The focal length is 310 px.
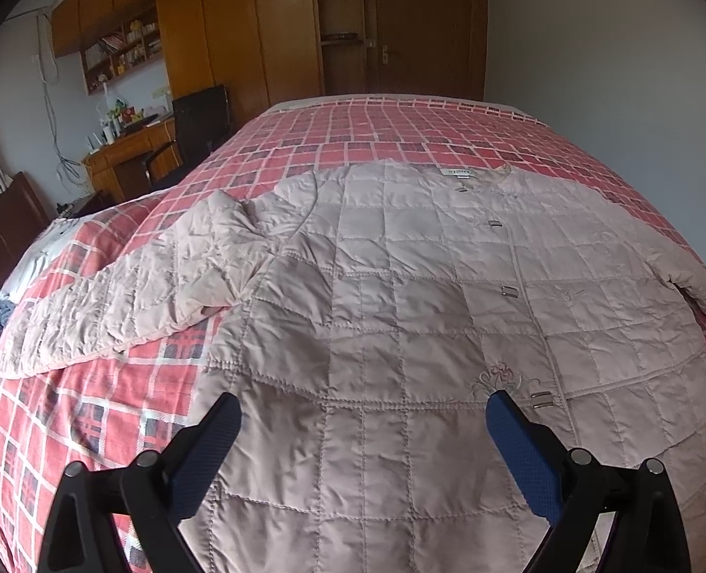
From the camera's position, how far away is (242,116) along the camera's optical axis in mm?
1826

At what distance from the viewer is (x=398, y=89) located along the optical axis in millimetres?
2170

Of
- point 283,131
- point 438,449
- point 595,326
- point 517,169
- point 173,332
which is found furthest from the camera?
point 283,131

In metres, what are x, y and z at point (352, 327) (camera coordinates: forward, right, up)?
(0.197, 0.000, -0.027)

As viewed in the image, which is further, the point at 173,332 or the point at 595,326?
the point at 173,332

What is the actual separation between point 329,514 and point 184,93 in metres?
2.47

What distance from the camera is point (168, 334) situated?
0.22 m

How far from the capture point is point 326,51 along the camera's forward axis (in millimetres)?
1711

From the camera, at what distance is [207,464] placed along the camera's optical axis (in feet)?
0.24

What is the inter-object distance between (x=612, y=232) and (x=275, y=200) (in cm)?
42.1

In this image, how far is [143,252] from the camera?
303 millimetres

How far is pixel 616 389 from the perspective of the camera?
14.3cm

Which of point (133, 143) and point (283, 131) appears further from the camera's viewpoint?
point (133, 143)

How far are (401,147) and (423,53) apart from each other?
2.26 metres

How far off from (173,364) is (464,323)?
0.22 meters

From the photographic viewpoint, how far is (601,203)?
0.31 meters

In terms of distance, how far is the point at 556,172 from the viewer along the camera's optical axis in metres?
0.46

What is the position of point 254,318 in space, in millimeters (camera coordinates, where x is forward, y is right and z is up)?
(180, -61, -19)

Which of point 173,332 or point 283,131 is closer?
point 173,332

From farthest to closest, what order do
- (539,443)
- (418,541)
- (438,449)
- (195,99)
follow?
(195,99), (438,449), (418,541), (539,443)

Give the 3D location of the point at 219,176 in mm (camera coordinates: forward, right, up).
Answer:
(482, -236, 198)

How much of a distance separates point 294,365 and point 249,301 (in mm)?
55

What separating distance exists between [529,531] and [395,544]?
69 mm
